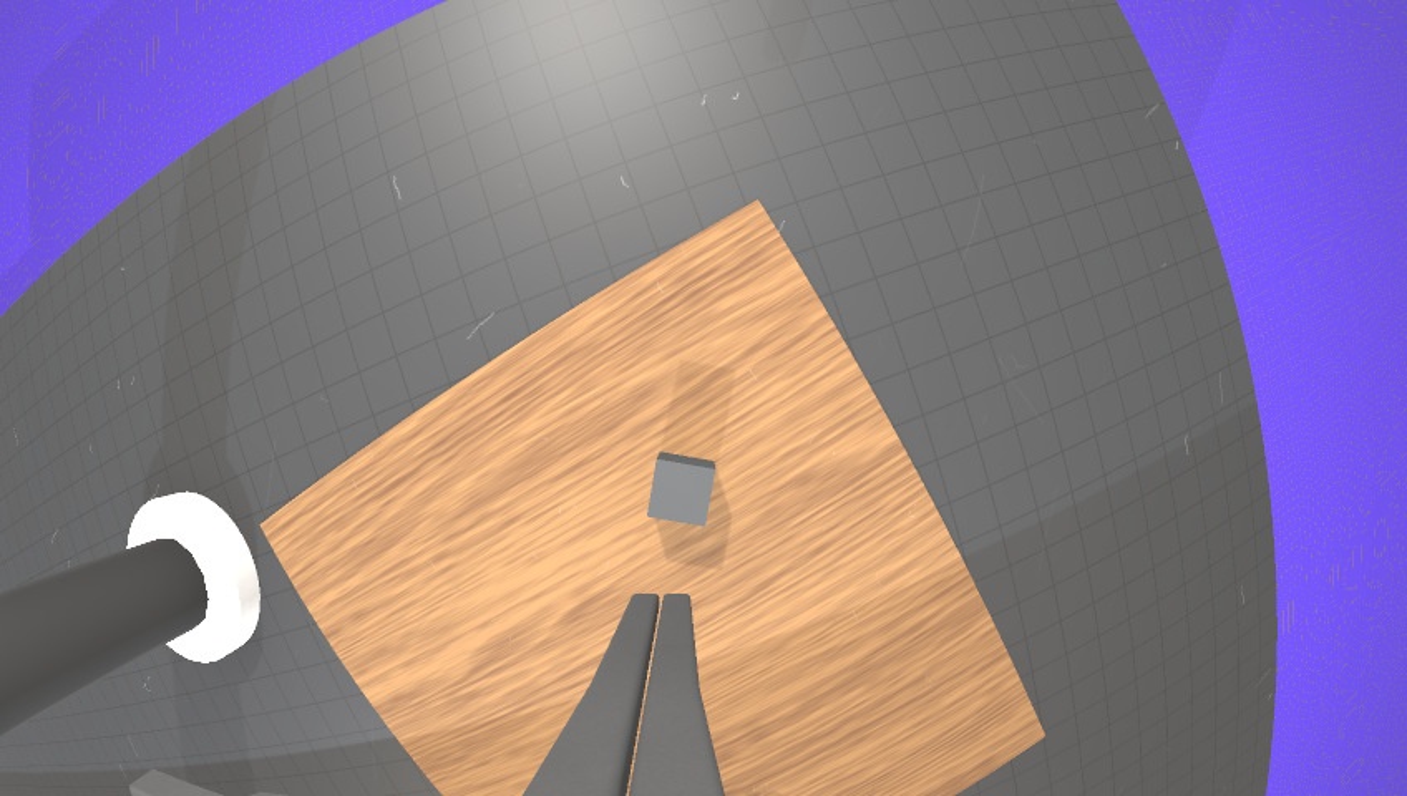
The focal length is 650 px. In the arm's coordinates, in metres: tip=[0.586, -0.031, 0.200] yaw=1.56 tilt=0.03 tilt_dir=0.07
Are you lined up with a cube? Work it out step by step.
Cube: at (681, 488)
Going straight down, the gripper lands at: (675, 509)
Offset right in the picture ≈ 0.003 m
Offset up in the picture ≈ 0.013 m
Picture right, in the arm's axes = (cos(yaw), sin(yaw)) = (cos(1.56), sin(1.56)) = (0.011, 1.000)
Picture up, in the arm's axes = (-sin(yaw), cos(yaw)) = (-1.000, 0.011)
Move = offset right * picture right + offset up * picture up = 0.003 * (0.011, 1.000) + 0.013 * (-1.000, 0.011) = (-0.013, 0.003) m
Target = tip + move = (0.586, -0.031) + (-0.013, 0.003) = (0.573, -0.028) m
Length of the move = sqrt((-0.013)^2 + 0.003^2) = 0.013 m
Lined up (within 0.02 m)? 0.013 < 0.02, so yes
